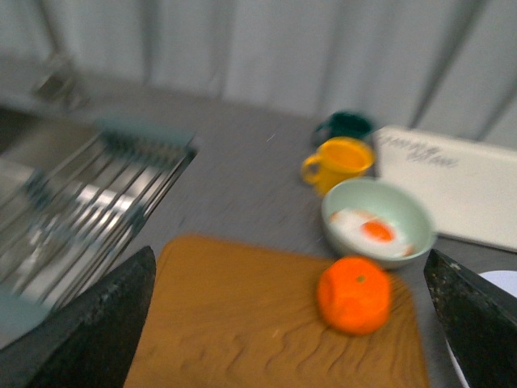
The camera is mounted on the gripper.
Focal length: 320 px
Planning a pinch grasp on the orange: how wide is it? Use a full sentence.
To grasp the orange, the gripper must open about 72 mm.
Judging from the image, how far is the dish rack at (73, 202) from the orange at (354, 295)? Use a full sentence.
Between the dish rack and the orange, the distance is 446 mm.
Depth to the dish rack, please. Use a full sentence.
In camera coordinates, the dish rack has a depth of 511 mm.
